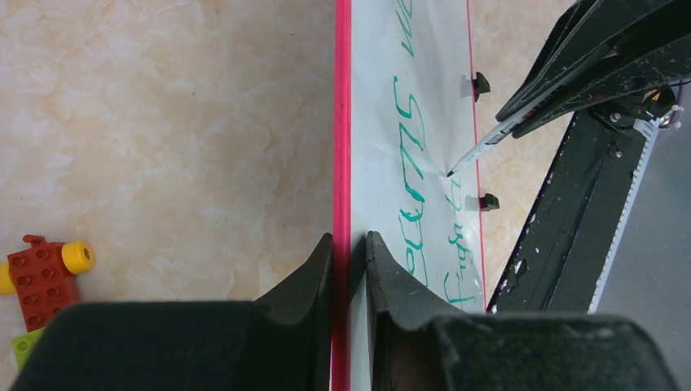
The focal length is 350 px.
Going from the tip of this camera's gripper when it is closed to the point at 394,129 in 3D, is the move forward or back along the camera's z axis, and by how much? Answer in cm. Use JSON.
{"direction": "forward", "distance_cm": 3.8}

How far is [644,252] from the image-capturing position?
0.468 metres

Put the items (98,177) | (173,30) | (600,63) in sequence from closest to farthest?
1. (600,63)
2. (98,177)
3. (173,30)

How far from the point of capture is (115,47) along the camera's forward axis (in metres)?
0.347

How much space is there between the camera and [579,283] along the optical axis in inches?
17.04

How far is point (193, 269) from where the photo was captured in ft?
1.084

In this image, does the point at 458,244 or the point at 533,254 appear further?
the point at 533,254

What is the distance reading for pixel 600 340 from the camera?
3.2 centimetres

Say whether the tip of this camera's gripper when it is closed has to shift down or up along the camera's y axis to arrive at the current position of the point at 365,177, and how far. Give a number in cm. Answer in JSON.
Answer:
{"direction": "up", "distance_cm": 2.7}

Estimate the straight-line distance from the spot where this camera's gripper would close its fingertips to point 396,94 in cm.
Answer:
9.1

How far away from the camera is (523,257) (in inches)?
16.77

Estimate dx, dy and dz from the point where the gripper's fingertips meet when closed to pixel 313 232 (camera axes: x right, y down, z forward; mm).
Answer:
(-40, 19, 216)

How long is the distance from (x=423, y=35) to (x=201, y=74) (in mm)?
236

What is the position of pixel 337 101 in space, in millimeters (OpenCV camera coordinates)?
(-6, -38, 143)

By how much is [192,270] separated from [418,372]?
1.075 feet

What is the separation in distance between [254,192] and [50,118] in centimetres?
19.6

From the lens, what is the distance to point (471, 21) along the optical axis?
0.471m

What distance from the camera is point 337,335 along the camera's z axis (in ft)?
0.386

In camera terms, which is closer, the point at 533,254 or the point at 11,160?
the point at 11,160

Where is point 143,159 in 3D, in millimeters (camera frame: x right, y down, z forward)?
(-201, -35, 336)

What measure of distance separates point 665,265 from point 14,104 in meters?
0.770

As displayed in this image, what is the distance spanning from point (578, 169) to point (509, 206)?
4.88 inches

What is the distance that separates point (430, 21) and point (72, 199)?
347mm

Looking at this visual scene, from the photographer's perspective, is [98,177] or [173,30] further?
[173,30]

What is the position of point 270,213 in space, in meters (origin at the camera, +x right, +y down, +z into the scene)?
(-0.082, 0.018, 0.358)

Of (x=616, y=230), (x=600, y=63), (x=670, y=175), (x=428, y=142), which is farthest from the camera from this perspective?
(x=670, y=175)

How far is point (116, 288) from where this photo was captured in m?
0.311
